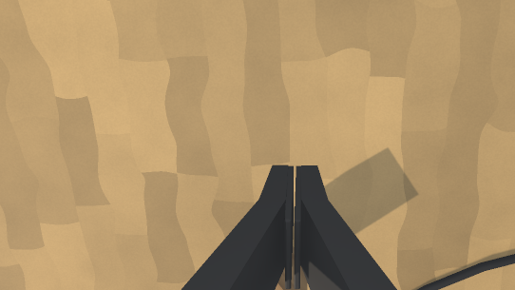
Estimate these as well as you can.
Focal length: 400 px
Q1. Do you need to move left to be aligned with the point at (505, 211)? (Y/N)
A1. N.

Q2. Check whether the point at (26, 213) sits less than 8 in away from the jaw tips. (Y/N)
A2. Y.

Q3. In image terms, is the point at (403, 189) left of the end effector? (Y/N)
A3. N.

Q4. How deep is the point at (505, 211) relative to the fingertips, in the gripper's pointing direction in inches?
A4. 2.4 in.

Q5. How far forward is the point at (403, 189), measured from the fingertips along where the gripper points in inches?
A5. 2.4 in.

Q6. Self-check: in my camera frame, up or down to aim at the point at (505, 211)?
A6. Down.

